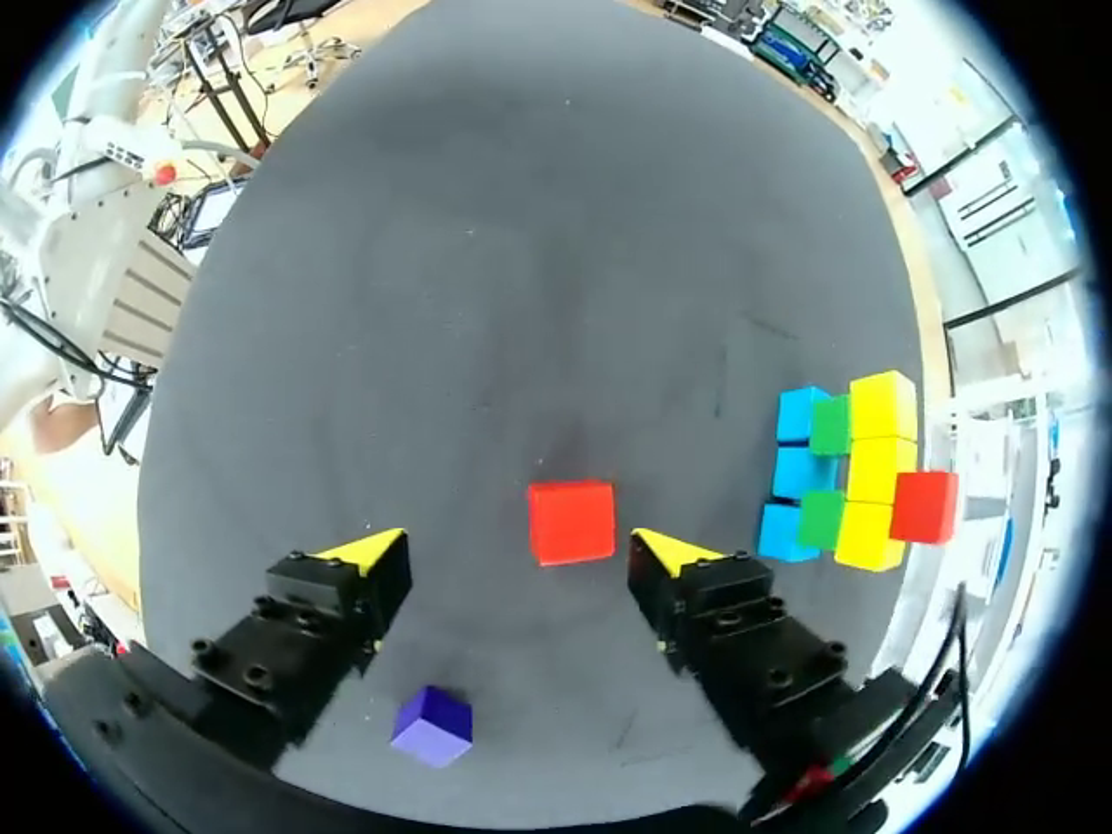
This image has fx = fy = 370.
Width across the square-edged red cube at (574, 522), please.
approximately 1.3in
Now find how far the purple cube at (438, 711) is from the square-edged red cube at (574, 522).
approximately 4.6in
